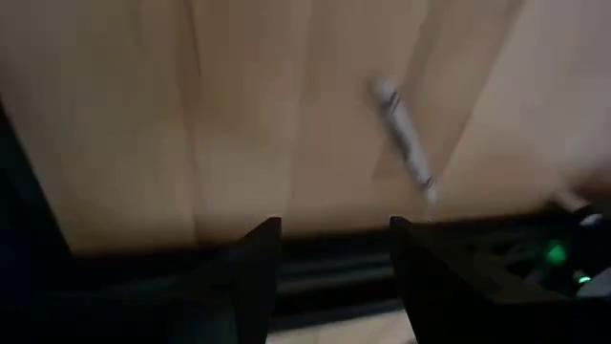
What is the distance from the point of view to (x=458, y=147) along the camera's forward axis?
0.525ft

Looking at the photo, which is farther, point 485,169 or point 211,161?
point 485,169

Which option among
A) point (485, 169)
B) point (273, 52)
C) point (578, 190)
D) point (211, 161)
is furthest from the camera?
point (578, 190)

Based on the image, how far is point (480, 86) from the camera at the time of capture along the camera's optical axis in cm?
14.0

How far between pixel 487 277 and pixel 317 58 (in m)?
0.09

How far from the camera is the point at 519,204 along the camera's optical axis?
0.21 m

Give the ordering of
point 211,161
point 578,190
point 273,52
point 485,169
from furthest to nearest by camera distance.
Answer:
point 578,190 → point 485,169 → point 211,161 → point 273,52

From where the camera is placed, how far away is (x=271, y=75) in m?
0.11

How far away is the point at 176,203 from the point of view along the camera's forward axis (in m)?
0.14

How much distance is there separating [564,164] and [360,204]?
5.42 inches

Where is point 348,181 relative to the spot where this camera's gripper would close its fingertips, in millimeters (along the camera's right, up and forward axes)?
(10, 15, 45)

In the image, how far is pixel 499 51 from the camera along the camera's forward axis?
131 millimetres

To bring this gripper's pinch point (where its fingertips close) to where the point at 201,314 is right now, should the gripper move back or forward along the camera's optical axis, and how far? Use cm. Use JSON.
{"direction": "back", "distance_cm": 6.6}

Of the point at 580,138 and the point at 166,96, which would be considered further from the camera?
the point at 580,138

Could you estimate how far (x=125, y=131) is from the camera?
113 mm

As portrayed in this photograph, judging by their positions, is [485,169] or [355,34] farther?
[485,169]

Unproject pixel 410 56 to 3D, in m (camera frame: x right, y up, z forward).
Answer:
(0.040, 0.046, 0.122)

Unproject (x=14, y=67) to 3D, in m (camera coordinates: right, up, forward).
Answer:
(-0.089, 0.032, 0.093)

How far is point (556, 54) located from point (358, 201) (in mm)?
113

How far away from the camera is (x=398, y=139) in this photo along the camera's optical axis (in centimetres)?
14.6

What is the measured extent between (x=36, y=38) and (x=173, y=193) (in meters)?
0.07

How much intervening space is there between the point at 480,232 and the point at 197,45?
0.630 ft

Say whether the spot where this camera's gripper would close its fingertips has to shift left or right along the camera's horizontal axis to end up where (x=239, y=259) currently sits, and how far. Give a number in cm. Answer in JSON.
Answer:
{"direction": "left", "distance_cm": 2.6}

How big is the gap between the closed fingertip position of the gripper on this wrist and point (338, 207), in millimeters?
56

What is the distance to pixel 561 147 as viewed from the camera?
0.18 meters

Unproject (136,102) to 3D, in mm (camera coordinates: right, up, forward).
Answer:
(-60, 25, 108)
